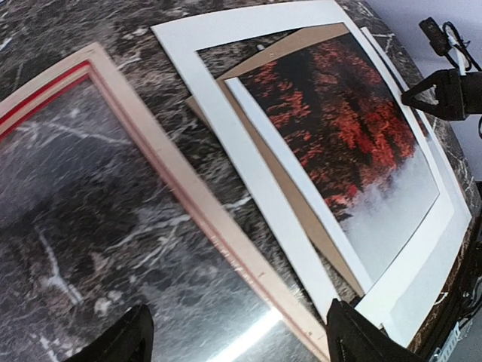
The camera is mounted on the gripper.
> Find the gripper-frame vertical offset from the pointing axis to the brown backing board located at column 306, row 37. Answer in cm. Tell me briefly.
You'd move 13.9 cm up.
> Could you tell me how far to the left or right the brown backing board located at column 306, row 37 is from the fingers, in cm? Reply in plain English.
For the brown backing board located at column 306, row 37: 8.8 cm right.
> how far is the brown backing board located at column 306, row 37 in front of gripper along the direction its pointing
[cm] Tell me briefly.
27.4 cm more.
